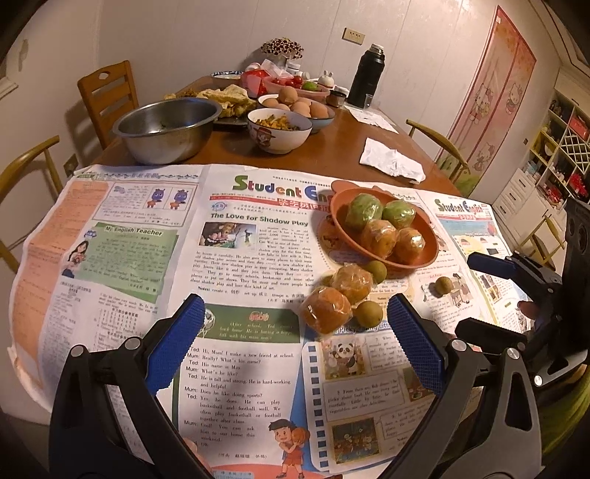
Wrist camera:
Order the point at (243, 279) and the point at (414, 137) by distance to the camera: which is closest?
the point at (243, 279)
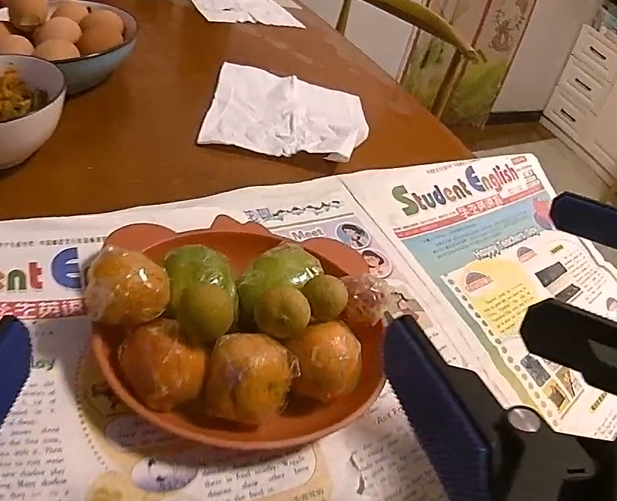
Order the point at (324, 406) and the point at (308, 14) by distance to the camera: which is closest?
the point at (324, 406)
